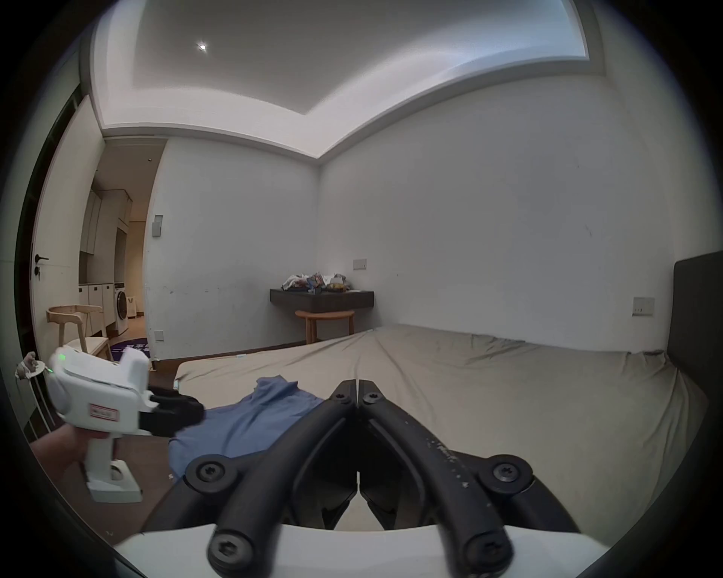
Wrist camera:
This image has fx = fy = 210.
Pixel (541, 206) has a depth from the camera of 2.9 ft.
Pixel (339, 250) has a depth from the camera of 7.2 ft.
Pixel (285, 380) has a depth from the camera of 2.2 ft.
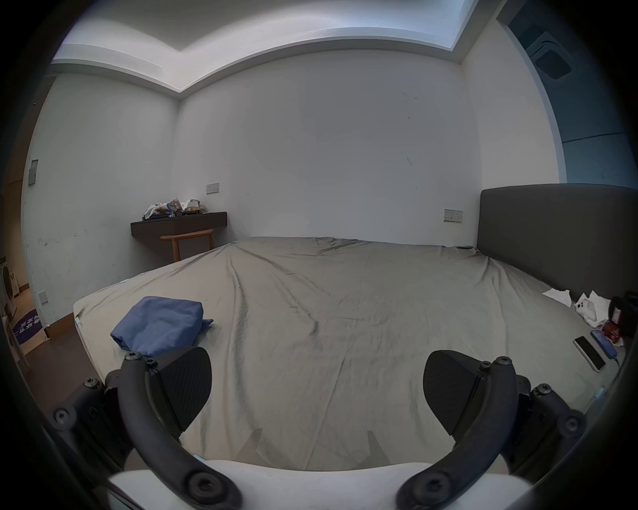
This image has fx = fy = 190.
Pixel (239, 235) has a depth from the camera of 5.5 ft.
Pixel (246, 276) has a depth from the camera of 2.2 ft.
Pixel (155, 227) has a depth from the camera of 3.9 ft.
